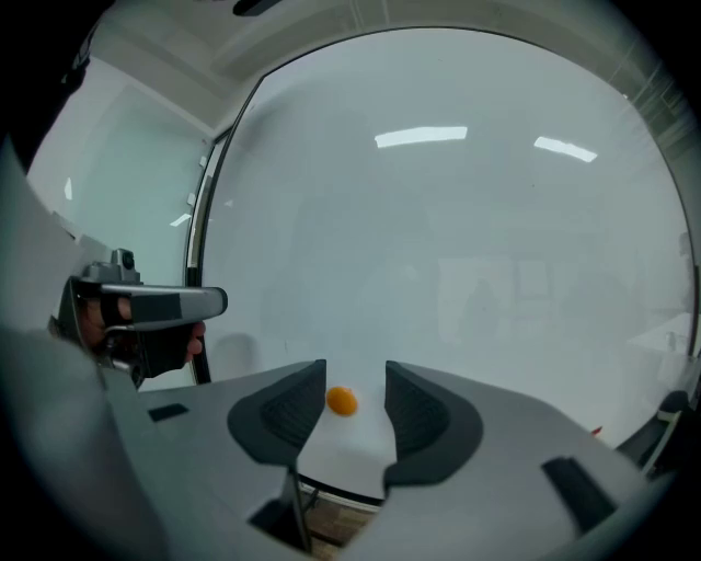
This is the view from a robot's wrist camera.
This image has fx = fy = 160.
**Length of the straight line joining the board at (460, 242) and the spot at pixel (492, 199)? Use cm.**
The board at (460, 242) and the spot at pixel (492, 199) sit about 5.2 centimetres from each other.

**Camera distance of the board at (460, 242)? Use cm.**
The board at (460, 242) appears at a camera distance of 12.0 centimetres.

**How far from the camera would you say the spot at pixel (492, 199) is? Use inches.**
The camera sees the spot at pixel (492, 199) at a depth of 4.3 inches.

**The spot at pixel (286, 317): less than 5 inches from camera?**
no

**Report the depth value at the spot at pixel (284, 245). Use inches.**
The distance from the camera to the spot at pixel (284, 245) is 6.8 inches.

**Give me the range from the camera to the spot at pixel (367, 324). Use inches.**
The distance between the lens and the spot at pixel (367, 324) is 5.7 inches.

